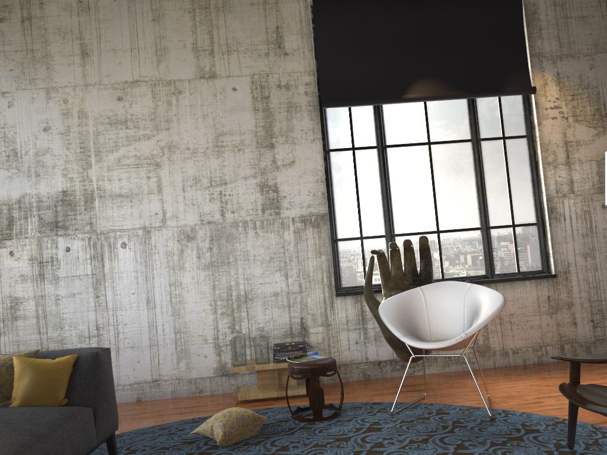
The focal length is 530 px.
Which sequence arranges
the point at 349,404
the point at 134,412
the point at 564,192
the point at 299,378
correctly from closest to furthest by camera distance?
the point at 299,378, the point at 349,404, the point at 134,412, the point at 564,192

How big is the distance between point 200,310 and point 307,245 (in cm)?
138

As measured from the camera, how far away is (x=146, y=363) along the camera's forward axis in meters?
5.68

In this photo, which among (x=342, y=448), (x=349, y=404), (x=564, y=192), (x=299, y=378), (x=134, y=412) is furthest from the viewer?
(x=564, y=192)

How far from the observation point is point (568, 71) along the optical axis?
6137 mm

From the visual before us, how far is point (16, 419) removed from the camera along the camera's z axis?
2711mm

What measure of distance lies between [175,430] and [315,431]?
1.21 m

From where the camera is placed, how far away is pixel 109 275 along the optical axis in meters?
5.73

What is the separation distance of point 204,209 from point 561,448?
4086 millimetres

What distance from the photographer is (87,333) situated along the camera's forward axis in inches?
223

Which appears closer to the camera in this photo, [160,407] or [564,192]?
[160,407]

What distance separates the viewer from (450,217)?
6.06 m

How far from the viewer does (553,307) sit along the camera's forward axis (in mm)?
5935

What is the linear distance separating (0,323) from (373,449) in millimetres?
4323

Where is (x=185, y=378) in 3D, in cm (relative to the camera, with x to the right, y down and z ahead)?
(-128, 145, 569)

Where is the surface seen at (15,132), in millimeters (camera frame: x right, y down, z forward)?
(-3178, -1235, 5790)

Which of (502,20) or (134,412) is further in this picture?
(502,20)

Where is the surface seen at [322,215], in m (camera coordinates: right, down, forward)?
(0.22, -0.32, 5.89)

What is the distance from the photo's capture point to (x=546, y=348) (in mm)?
5899

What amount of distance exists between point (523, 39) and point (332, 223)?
3.10 meters

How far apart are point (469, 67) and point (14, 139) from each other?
17.0 feet

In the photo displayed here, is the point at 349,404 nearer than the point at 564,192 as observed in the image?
Yes

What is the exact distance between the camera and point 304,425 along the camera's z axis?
417cm
